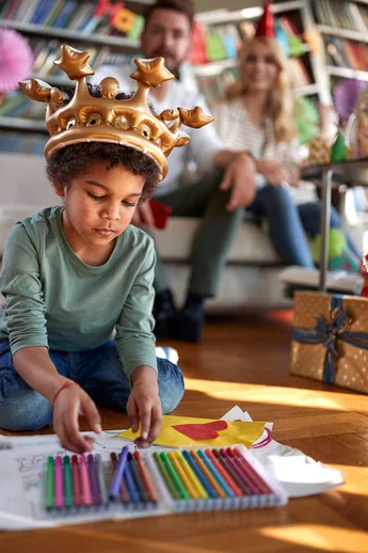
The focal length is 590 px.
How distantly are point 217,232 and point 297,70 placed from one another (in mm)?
1801

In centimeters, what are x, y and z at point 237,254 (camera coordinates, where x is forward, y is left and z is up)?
(220, -20, 8)

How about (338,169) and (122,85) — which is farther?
(122,85)

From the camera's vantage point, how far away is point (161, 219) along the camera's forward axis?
1.92 metres

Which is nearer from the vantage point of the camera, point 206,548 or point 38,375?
point 206,548

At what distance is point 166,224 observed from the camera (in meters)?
2.07

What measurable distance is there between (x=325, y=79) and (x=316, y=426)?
282 cm

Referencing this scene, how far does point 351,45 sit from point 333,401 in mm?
3003

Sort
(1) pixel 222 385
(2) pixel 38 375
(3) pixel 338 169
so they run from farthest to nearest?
(3) pixel 338 169 → (1) pixel 222 385 → (2) pixel 38 375

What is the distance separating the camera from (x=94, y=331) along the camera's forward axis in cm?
104

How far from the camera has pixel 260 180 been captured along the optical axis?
2.35m

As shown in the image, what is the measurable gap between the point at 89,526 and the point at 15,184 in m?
2.12

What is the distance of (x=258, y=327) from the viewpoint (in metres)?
2.31

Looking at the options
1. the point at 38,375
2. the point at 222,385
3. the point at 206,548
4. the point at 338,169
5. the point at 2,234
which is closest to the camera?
the point at 206,548

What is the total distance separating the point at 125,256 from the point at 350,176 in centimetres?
92

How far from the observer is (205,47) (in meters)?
3.27

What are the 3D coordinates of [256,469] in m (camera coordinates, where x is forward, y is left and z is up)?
(0.75, -0.09, -0.24)

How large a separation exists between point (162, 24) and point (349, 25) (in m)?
1.92

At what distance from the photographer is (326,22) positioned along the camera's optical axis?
349cm

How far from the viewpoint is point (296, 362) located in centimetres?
147

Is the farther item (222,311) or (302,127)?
(302,127)

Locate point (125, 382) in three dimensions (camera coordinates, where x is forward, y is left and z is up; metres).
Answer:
(1.06, 0.11, -0.19)

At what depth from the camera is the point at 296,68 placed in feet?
11.1
